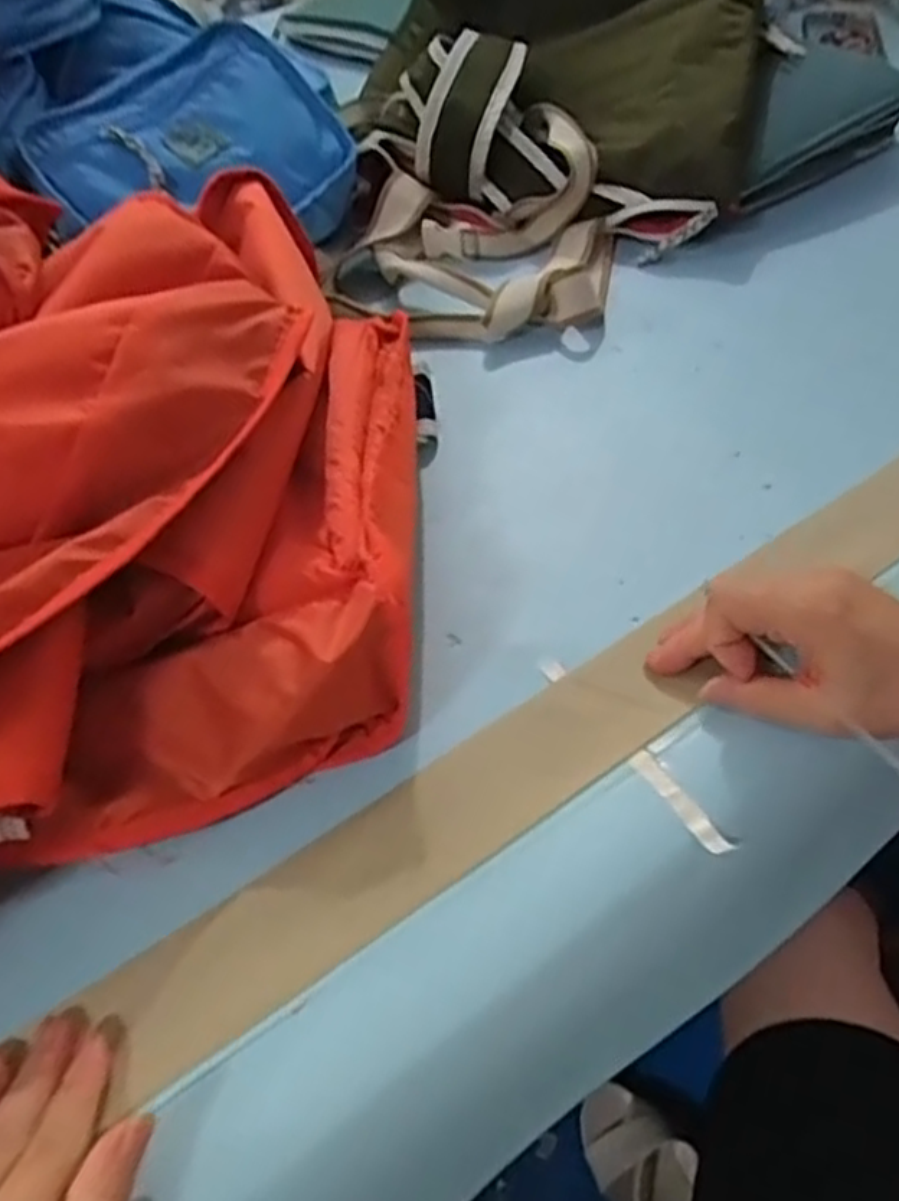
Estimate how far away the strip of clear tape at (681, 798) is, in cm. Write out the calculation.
Opposite edges: (637, 753), (726, 853)
Real size ≈ 6.0 cm
Size in pixels = √((726 - 637)² + (853 - 753)²) = 134 px
Focal length ≈ 920 px
Distance from the camera = focal length · real size / size in pixels = 920 · 6.0 / 134 = 41.2 cm
